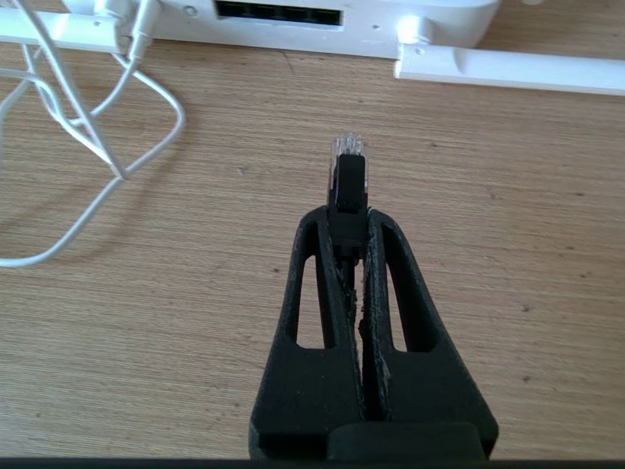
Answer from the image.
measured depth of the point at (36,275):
17.4cm
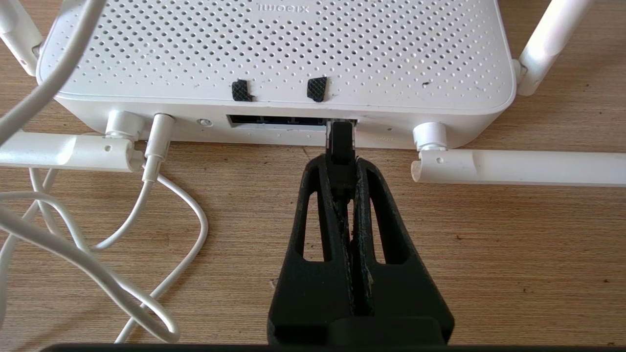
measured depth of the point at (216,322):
13.0cm
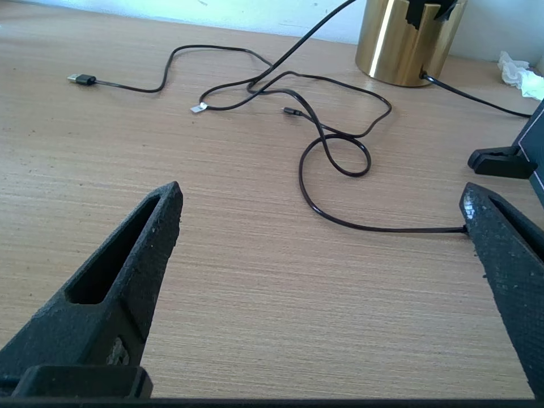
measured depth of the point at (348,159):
39.4cm
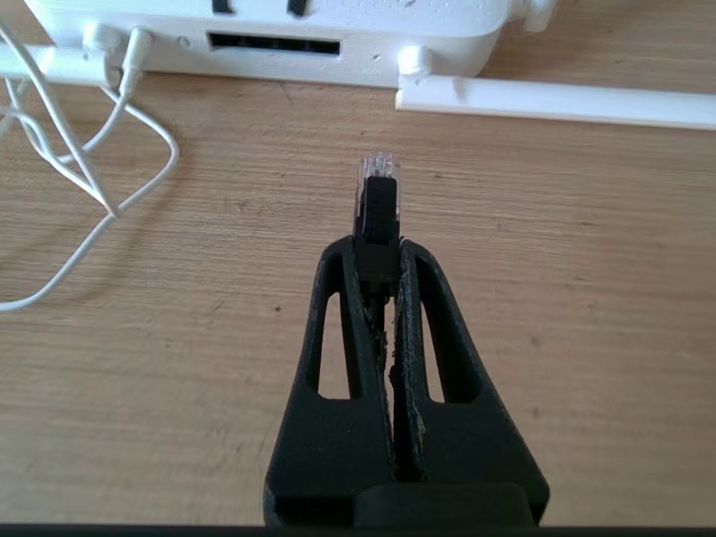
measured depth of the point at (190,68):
21.8cm
